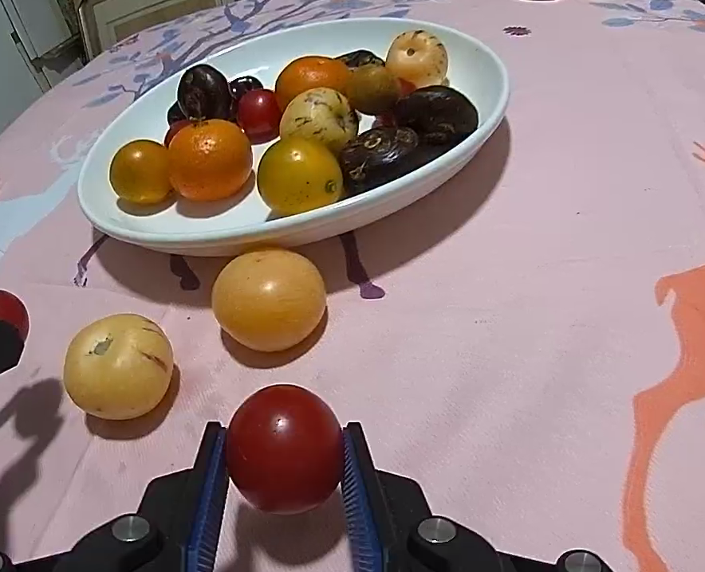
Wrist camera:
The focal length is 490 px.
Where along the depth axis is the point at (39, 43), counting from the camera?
Estimated at 49.5 inches.
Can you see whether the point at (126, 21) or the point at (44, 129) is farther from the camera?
That's the point at (126, 21).
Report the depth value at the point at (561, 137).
I'd estimate 9.9 inches.
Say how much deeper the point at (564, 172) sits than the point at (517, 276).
The point at (564, 172) is farther by 1.6 inches.
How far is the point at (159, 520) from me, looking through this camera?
It's 3.0 inches away.
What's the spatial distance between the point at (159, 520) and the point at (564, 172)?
Straight line: 9.1 inches.
